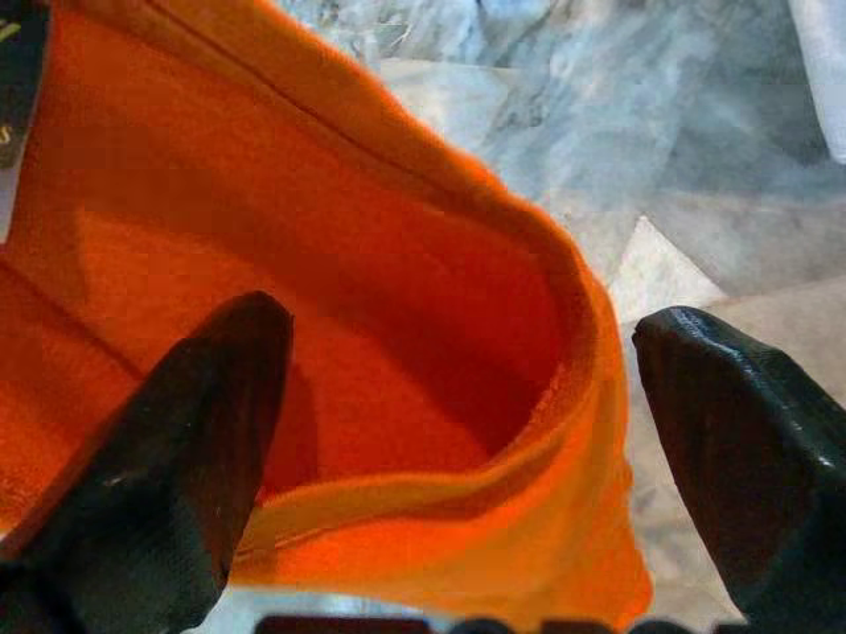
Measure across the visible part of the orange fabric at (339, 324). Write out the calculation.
True size ≈ 8.2 cm
Opposite edges: (299, 586), (377, 86)
Size in the image = √((377 - 299)² + (586 - 86)²) = 506 px
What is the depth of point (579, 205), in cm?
79.4
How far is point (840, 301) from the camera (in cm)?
62.0
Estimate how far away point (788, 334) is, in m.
0.626
